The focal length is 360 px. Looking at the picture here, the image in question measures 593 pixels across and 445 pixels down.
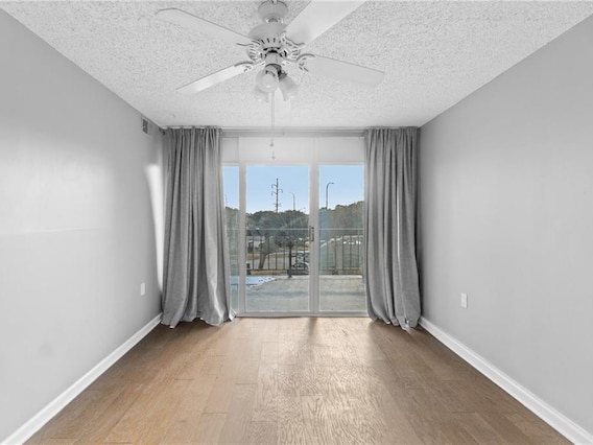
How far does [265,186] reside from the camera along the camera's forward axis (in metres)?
4.39

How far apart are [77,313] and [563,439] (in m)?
3.12

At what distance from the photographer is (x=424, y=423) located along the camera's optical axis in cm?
217

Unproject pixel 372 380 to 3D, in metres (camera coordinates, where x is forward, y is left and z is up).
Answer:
(2.72, -0.57, -1.19)

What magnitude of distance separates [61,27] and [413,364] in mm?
3421

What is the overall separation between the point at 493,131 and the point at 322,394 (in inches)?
92.2

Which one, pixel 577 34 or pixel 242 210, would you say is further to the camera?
pixel 242 210

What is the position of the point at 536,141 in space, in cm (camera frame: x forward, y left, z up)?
(235, -155, 52)

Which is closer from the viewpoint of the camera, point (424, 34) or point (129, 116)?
point (424, 34)

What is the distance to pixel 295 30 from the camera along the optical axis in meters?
1.61

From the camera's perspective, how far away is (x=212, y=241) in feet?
13.5

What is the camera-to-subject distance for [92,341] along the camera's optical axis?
2.70m

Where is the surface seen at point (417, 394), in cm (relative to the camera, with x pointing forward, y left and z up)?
(252, -84, -120)

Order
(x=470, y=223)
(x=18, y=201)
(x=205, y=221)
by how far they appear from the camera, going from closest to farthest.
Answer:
(x=18, y=201), (x=470, y=223), (x=205, y=221)

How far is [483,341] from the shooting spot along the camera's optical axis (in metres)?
2.93

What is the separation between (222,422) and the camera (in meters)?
2.18

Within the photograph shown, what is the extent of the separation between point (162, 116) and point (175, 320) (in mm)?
2203

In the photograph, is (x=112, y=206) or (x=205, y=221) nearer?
(x=112, y=206)

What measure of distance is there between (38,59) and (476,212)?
331 cm

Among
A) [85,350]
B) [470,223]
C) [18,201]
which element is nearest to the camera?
[18,201]

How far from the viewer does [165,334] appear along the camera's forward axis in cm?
370

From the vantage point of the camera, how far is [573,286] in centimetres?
206

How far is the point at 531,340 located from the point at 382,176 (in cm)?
229
